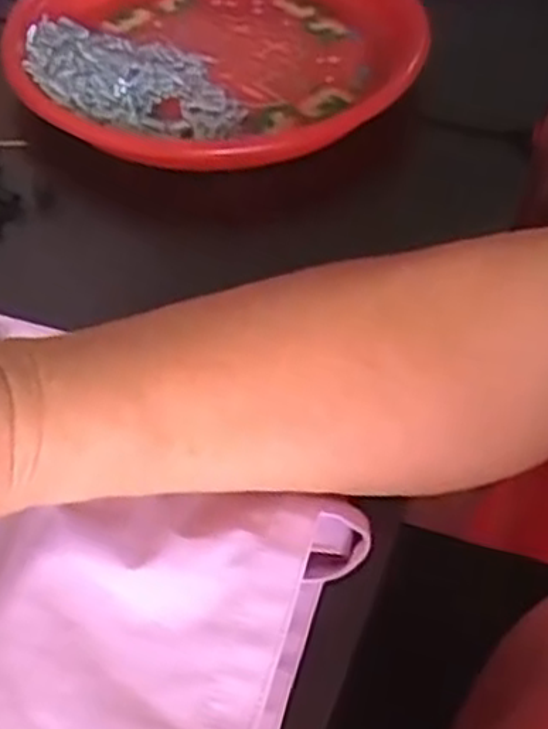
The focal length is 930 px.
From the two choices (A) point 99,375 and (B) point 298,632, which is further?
(B) point 298,632

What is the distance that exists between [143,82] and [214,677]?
337mm

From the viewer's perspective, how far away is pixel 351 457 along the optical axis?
315 mm

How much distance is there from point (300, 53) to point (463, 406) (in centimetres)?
30.4

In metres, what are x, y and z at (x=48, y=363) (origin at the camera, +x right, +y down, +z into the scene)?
(-0.070, -0.001, 0.286)

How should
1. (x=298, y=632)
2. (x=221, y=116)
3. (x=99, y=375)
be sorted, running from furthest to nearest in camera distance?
(x=221, y=116) > (x=298, y=632) > (x=99, y=375)

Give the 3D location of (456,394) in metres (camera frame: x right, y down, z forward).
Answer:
(0.061, 0.010, 0.314)

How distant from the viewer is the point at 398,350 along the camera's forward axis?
1.011ft

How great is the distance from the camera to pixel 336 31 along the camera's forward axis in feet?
1.839

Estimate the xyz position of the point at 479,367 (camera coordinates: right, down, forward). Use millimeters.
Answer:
(68, 1, 312)

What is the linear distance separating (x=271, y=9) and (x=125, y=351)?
363 millimetres

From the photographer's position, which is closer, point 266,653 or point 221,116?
point 266,653

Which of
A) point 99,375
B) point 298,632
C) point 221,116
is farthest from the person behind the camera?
point 221,116

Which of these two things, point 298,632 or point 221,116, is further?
point 221,116

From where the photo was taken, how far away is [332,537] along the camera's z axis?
32.6 centimetres

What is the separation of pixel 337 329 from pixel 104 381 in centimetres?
7.9

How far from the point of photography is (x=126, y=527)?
1.041 ft

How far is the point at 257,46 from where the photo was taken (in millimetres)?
552

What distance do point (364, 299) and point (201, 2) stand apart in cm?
35.3

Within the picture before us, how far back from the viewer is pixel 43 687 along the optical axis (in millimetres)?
286

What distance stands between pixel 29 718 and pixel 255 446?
0.349 ft

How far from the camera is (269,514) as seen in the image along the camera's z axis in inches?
12.70

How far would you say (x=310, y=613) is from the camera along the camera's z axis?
12.68 inches
